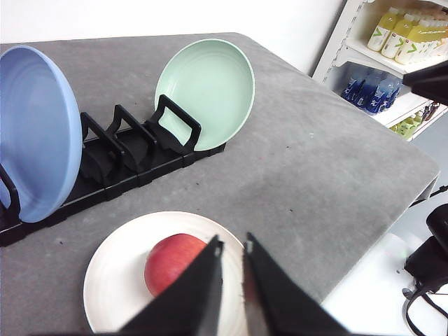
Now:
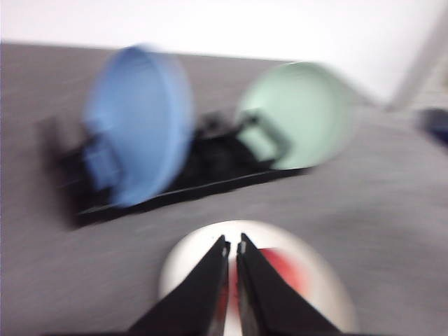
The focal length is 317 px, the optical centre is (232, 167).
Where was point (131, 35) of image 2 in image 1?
[18, 29]
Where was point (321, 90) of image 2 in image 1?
[224, 69]
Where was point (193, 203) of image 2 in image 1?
[112, 202]
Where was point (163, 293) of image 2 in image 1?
[90, 297]
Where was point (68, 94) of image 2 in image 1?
out of view
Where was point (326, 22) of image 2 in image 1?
out of view
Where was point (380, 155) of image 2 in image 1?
[292, 121]
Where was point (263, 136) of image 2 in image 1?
[177, 120]
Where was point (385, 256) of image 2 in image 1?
[300, 214]
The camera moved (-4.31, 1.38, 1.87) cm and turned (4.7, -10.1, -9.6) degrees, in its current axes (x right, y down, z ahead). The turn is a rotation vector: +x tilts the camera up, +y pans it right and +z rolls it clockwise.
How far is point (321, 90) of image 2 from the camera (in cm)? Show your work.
In image 1: (224, 69)
Lens distortion: small
With the camera's turn undone = (224, 69) rotated by (-4.7, 10.1, 9.6) degrees = (294, 100)
Disparity in x = 294 - 321 = -27 px
Pixels from centre = 294 - 232 = 62 px
Depth = (focal length · move right - pixels from centre · move ahead) / disparity = (317 · (-4.31) - 62 · 1.87) / (-27) = (-1366.27 - 115.94) / (-27) = -1482.21 / (-27) = 54.9 cm
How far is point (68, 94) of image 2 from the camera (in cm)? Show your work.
In image 1: out of view, so can't triangulate
Depth ≈ 56.3 cm
